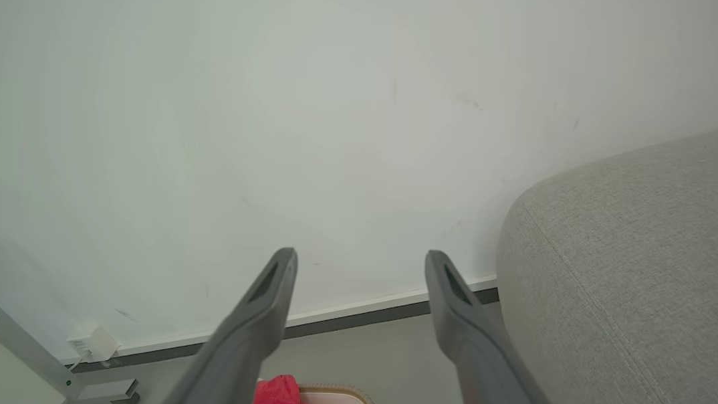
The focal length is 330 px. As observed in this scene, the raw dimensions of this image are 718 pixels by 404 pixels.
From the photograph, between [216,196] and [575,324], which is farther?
[216,196]

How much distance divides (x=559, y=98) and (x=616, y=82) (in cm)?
8.4

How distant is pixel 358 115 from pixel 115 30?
1.308 ft

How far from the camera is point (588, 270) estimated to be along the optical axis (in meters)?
0.280

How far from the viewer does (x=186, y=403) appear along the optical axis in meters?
0.057

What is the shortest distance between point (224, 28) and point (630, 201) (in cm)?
57.0

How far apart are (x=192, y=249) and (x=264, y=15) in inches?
18.76

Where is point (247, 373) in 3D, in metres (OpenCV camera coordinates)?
(-0.026, 0.039, 0.071)

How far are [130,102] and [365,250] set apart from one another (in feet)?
1.623

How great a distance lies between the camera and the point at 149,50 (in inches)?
20.96

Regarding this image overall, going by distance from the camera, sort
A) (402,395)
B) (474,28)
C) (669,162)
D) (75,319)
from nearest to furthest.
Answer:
1. (669,162)
2. (474,28)
3. (402,395)
4. (75,319)

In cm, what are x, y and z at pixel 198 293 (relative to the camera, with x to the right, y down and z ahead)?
(-38.2, 21.8, 75.1)

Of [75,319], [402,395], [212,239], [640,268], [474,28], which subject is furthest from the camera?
[75,319]

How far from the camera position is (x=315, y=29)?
0.502m

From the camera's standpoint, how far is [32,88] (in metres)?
0.572

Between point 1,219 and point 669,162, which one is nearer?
point 669,162

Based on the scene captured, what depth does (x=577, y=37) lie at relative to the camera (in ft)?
1.554

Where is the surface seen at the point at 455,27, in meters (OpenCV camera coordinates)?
(0.137, -0.248, 0.484)

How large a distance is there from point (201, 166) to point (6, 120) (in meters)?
0.384

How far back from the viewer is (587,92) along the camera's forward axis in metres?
0.503

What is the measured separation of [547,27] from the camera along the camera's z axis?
0.473 meters

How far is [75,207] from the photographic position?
67.4 cm

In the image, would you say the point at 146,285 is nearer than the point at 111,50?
No
